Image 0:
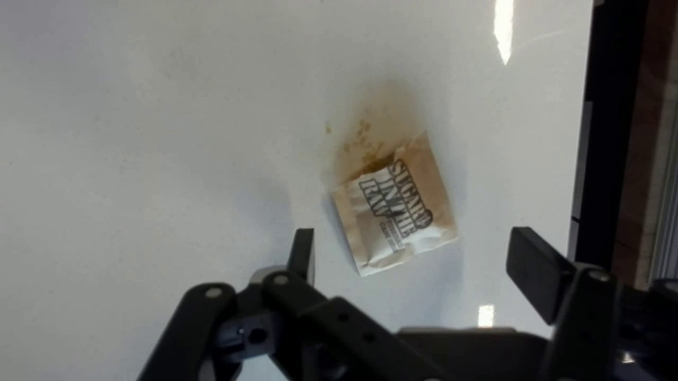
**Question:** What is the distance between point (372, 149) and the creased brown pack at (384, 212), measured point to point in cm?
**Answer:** 2.8

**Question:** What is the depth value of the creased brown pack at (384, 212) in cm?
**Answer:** 16.4

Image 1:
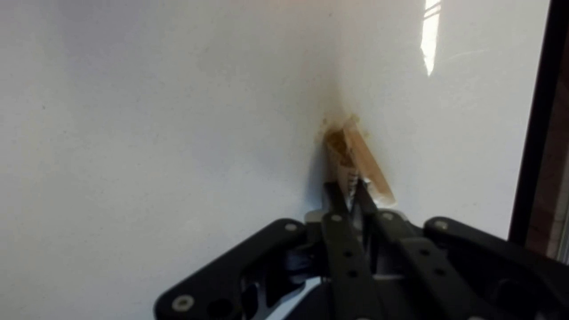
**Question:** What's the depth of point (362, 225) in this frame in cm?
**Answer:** 14.0

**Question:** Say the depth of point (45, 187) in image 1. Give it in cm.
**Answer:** 15.5

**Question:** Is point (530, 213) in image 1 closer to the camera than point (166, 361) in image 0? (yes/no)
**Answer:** no

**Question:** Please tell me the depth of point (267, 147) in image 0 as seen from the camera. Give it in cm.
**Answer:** 16.2

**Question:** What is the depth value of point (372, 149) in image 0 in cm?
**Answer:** 16.7

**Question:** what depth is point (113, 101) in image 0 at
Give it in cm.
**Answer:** 15.0

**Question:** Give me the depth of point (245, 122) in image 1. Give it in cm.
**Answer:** 16.1

